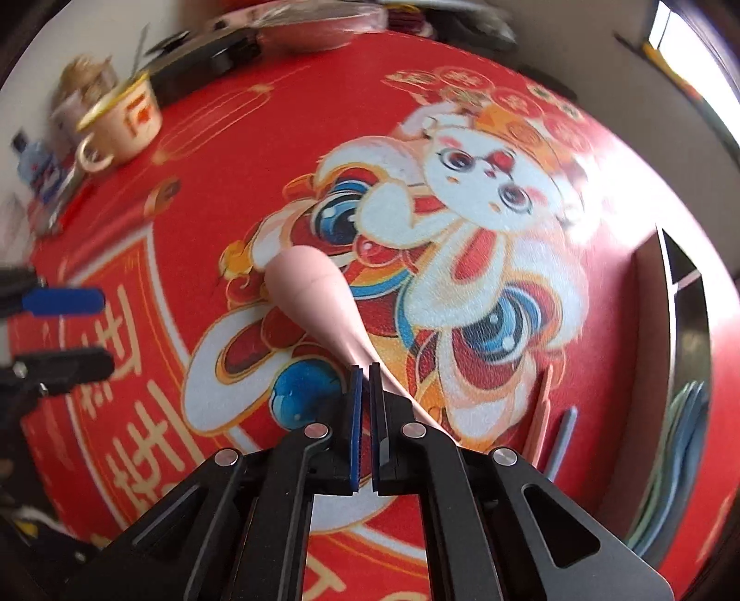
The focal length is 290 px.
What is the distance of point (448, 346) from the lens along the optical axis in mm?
140

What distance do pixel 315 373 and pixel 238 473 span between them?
0.248 ft

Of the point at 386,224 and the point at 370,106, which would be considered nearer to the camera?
the point at 386,224

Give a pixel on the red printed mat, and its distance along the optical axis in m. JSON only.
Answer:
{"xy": [231, 139], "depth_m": 0.206}

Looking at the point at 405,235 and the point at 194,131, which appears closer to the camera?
the point at 405,235

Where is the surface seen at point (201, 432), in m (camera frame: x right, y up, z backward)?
(-0.086, -0.066, -0.123)

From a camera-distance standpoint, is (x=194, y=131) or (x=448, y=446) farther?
(x=194, y=131)

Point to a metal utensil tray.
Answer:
[694,333]

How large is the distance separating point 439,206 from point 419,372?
106 millimetres

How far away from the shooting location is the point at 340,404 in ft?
0.32

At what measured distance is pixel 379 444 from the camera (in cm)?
7.6

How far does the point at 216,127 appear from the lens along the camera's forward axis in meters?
0.22

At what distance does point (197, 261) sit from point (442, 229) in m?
0.15

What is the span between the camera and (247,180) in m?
0.18

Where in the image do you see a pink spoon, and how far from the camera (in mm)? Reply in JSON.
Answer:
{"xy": [319, 296], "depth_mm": 129}

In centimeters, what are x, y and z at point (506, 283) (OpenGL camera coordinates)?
(8.3, 1.4, -15.2)

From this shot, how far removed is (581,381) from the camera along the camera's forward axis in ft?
0.43

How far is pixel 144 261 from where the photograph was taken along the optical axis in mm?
161

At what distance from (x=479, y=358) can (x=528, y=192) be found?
14.0 centimetres

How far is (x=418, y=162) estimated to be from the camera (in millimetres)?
187
